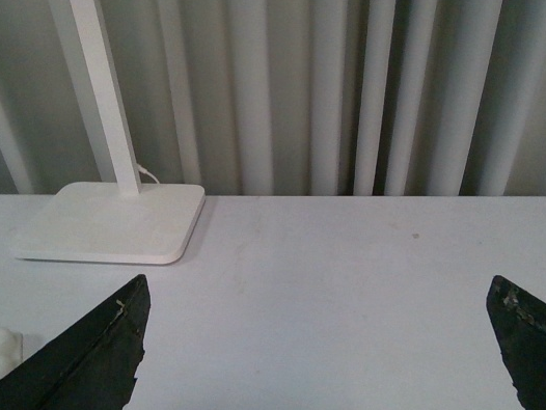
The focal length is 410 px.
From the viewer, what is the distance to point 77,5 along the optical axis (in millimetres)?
411

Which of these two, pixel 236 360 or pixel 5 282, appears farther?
pixel 5 282

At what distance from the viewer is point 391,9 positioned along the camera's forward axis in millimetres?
461

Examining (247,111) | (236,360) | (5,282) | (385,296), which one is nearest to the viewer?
(236,360)

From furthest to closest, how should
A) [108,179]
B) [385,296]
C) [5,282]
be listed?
[108,179]
[5,282]
[385,296]

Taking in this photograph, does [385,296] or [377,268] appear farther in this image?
[377,268]

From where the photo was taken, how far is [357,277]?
436 mm

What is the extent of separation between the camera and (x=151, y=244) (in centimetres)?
46.5

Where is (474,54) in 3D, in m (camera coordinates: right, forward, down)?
(0.240, 0.481, -0.179)

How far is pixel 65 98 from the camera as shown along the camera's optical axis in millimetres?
577

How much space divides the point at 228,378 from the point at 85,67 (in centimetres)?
43.2

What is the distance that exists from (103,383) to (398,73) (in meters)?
0.526

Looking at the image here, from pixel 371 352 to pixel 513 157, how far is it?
36.4 centimetres

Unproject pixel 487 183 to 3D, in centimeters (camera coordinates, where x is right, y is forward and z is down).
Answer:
(30.2, 57.6, -3.1)

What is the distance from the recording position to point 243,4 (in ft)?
1.595

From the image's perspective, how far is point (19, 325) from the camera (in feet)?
1.283

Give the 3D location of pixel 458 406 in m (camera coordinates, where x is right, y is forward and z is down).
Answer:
(0.139, 0.310, 0.151)

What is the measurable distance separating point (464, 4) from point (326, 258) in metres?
0.336

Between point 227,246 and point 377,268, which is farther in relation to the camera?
point 227,246

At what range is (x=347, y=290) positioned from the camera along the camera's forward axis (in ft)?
1.376

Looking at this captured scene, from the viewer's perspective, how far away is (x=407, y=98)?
1.699 feet

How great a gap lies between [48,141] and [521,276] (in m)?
0.647

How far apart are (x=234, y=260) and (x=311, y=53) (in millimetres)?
274
